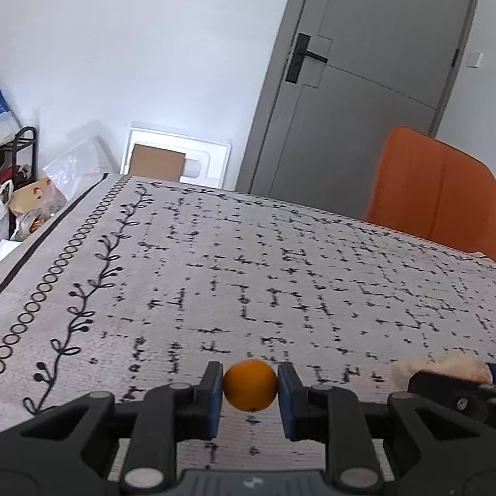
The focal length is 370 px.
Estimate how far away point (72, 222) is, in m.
0.297
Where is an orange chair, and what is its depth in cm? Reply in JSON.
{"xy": [438, 196], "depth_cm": 77.0}
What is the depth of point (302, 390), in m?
0.106
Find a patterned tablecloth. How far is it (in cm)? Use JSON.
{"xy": [280, 289], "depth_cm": 29.0}
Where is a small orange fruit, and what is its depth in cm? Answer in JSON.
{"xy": [249, 384], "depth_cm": 12.6}
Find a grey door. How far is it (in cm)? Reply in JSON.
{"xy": [364, 63], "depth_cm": 136.9}
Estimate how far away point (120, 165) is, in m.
1.541
